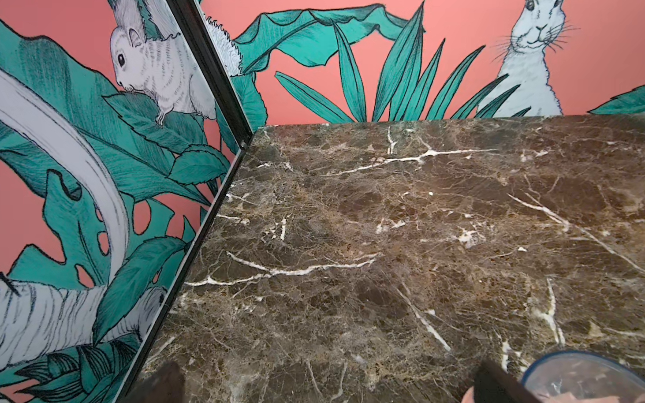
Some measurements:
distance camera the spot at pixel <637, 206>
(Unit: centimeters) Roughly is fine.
About 38cm

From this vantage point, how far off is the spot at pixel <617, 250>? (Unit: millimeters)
About 350mm

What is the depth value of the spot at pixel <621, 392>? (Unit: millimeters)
About 174mm

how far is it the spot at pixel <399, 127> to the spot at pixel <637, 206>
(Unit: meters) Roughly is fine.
About 0.35m

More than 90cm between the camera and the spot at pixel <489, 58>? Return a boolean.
False

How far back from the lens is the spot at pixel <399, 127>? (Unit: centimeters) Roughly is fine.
About 56cm

